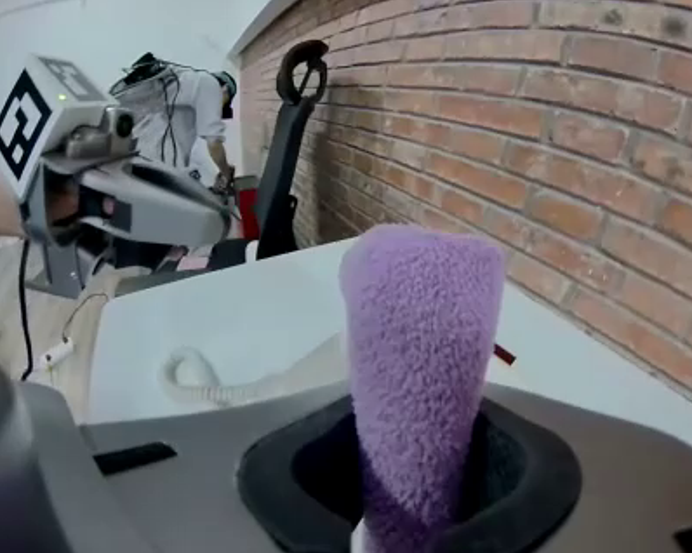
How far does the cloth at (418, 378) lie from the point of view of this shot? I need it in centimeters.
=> About 6.1 centimeters.
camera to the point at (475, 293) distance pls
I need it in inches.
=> About 2.3 inches.
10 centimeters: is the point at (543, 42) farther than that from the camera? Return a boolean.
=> True
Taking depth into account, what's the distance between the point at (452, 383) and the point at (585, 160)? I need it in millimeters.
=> About 387 millimeters.
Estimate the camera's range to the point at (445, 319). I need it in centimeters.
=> About 5.9 centimeters.
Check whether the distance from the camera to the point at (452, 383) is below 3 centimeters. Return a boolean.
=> False
